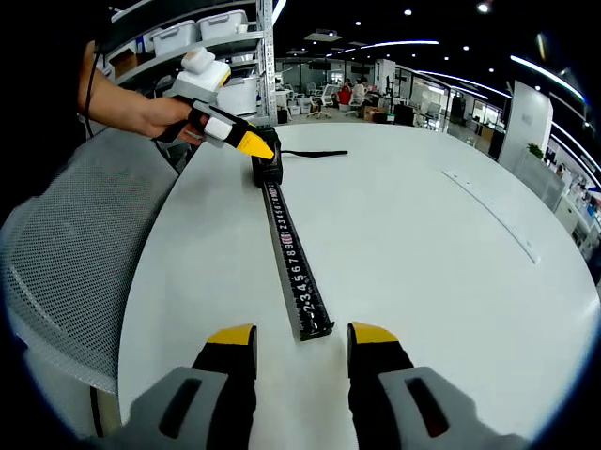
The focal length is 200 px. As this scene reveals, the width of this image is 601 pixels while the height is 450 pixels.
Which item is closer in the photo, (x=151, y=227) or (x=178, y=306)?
(x=178, y=306)

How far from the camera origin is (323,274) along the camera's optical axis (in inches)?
7.15

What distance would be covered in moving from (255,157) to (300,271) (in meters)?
0.196

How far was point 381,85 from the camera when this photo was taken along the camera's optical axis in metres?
4.195

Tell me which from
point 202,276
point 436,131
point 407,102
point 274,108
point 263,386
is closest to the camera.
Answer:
point 263,386

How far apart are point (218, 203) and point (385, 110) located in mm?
4781

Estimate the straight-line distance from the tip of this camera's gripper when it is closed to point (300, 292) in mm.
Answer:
32

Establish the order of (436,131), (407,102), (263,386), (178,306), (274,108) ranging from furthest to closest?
1. (407,102)
2. (274,108)
3. (436,131)
4. (178,306)
5. (263,386)

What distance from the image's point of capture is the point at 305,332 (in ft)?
0.417

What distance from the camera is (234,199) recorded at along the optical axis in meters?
0.282

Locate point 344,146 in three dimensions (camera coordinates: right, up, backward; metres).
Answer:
(0.096, 0.206, -0.441)

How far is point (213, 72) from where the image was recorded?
0.586 feet

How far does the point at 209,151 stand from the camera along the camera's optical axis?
1.561 feet

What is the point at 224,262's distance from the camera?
192mm

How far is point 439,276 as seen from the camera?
0.558 ft

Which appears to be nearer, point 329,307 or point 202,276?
point 329,307

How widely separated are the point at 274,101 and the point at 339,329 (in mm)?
1144

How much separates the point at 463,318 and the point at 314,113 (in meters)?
4.756

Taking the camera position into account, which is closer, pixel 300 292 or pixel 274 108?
pixel 300 292

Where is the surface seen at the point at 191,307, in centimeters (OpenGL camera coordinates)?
(-10.4, -7.0, -15.2)

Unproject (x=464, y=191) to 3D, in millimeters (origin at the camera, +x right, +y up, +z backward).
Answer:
(327, 83, -302)

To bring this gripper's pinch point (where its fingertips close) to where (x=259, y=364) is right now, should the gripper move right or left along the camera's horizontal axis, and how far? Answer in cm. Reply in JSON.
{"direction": "left", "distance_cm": 3.7}

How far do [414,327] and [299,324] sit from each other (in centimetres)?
9.8

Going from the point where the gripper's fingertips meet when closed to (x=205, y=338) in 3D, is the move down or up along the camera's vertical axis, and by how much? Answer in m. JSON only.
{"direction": "down", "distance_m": 0.027}

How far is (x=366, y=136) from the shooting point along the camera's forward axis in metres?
0.526

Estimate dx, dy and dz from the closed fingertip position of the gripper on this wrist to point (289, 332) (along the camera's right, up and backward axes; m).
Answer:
(-0.015, -0.016, -0.015)

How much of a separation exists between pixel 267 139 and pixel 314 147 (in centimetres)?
19.3
